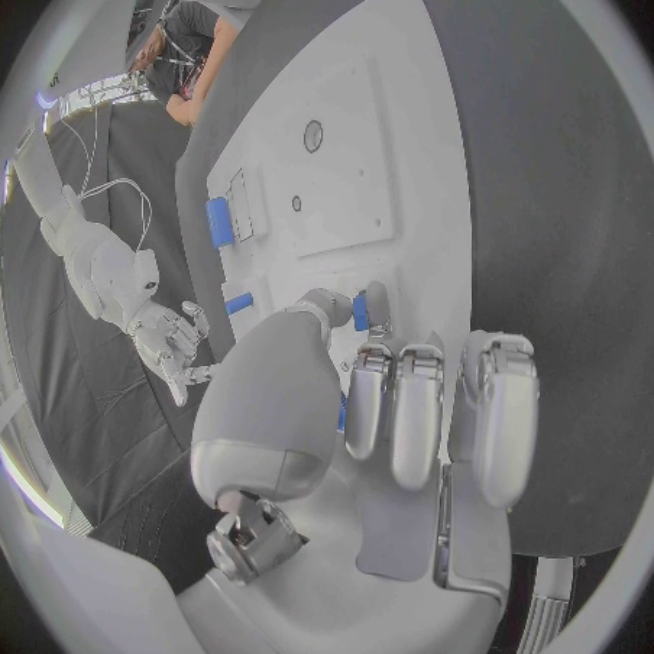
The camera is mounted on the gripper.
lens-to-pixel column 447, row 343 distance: 126 mm
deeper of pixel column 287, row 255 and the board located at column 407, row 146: pixel column 287, row 255
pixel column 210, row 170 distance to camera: 308 mm
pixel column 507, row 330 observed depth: 97 mm
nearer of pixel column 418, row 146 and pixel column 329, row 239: pixel column 418, row 146
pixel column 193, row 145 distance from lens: 352 mm
